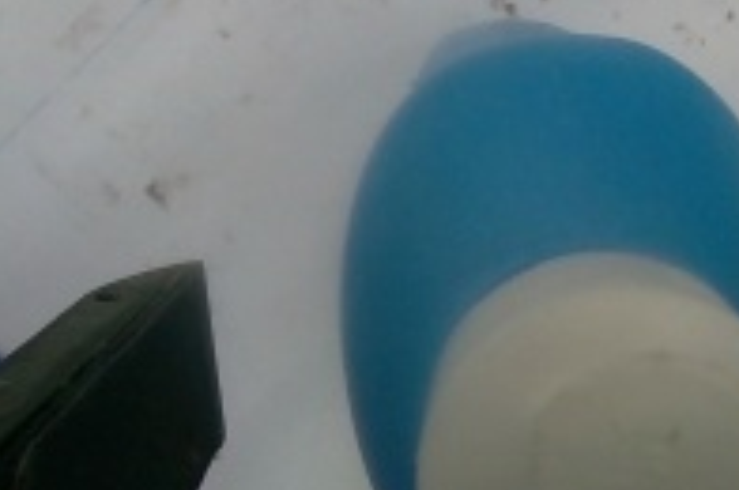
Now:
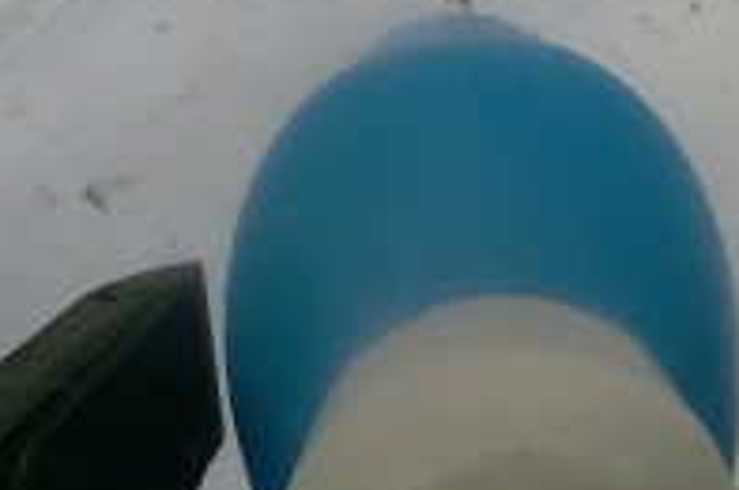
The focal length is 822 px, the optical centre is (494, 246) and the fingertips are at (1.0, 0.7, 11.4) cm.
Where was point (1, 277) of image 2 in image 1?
[67, 270]
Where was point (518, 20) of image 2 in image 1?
[565, 25]
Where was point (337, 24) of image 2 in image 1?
[389, 31]
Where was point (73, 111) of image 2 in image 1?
[138, 112]
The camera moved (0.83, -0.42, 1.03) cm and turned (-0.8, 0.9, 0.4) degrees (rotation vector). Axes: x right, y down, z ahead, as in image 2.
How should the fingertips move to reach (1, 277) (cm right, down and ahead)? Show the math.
Match in image 1: (67, 270)
Lens distortion: small
With the camera's turn undone = (67, 270) rotated by (0.8, -0.9, -0.4) degrees = (51, 262)
Disparity in x = 51 - 1 = 50 px
Pixels from centre = 51 - 494 = -443 px
Depth = (focal length * move right - pixels from centre * move ahead) / disparity = (822 * 0.83 - (-443) * 1.03) / 50 = (682.26 - (-456.29)) / 50 = 1138.55 / 50 = 22.8 cm
Right of the camera = (x - centre x) * depth / focal length = (1 - 494) * 22.8 / 822 = -13.7 cm
Down from the camera = (y - centre y) * depth / focal length = (277 - 246) * 22.8 / 822 = 0.9 cm
From the fingertips = (right, down, depth) - fingertips = (-13.7, 0.9, 22.8) - (1.0, 0.7, 11.4) = (-14.7, 0.2, 11.4) cm
Between the fingers? no
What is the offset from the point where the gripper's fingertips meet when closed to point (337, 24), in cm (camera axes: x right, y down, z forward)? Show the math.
Match in image 1: (389, 31)
Lens distortion: small
With the camera's turn undone = (389, 31) rotated by (0.8, -0.9, -0.4) degrees = (374, 19)
Disparity in x = 374 - 337 = 37 px
Pixels from centre = 374 - 494 = -120 px
Depth = (focal length * move right - pixels from centre * move ahead) / disparity = (822 * 0.83 - (-120) * 1.03) / 37 = (682.26 - (-123.6)) / 37 = 805.86 / 37 = 21.8 cm
Right of the camera = (x - centre x) * depth / focal length = (337 - 494) * 21.8 / 822 = -4.2 cm
Down from the camera = (y - centre y) * depth / focal length = (24 - 246) * 21.8 / 822 = -5.9 cm
From the fingertips = (right, down, depth) - fingertips = (-4.2, -5.9, 21.8) - (1.0, 0.7, 11.4) = (-5.2, -6.6, 10.4) cm
Between the fingers? no
